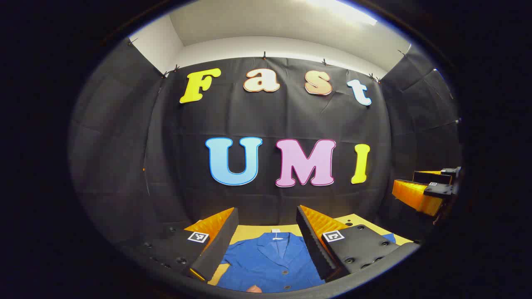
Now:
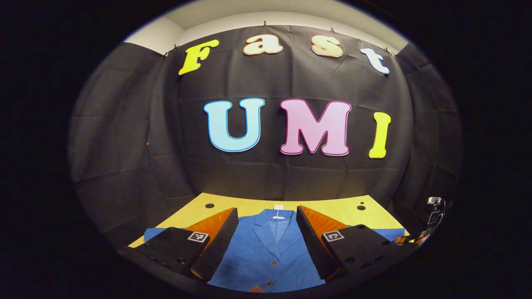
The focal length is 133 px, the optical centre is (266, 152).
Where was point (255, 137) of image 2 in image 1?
[253, 172]
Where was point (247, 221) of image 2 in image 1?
[250, 243]
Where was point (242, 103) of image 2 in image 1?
[241, 141]
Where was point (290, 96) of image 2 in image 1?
[285, 136]
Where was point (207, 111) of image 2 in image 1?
[208, 146]
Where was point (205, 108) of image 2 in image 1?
[207, 143]
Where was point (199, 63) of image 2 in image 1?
[201, 94]
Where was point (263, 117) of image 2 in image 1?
[260, 155]
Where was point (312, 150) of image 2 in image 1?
[303, 182]
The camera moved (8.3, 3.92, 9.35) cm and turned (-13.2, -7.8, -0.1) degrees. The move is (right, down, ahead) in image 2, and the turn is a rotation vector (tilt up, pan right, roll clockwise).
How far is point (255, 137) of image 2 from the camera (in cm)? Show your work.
Match in image 1: (253, 172)
Lens distortion: small
With the camera's turn undone = (253, 172) rotated by (13.2, 7.8, 0.1) degrees = (271, 141)
Parallax in x = 271 - 255 = 16 px
Pixels from centre = 271 - 266 = 5 px
Depth = (focal length · move right - pixels from centre · move ahead) / parallax = (133 · 8.3 - 5 · 9.35) / 16 = (1103.9 - 46.75) / 16 = 1057.15 / 16 = 66.1 cm
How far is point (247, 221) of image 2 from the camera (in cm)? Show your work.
Match in image 1: (250, 243)
Lens distortion: too large to triangulate
Estimated depth ≈ 50.4 cm
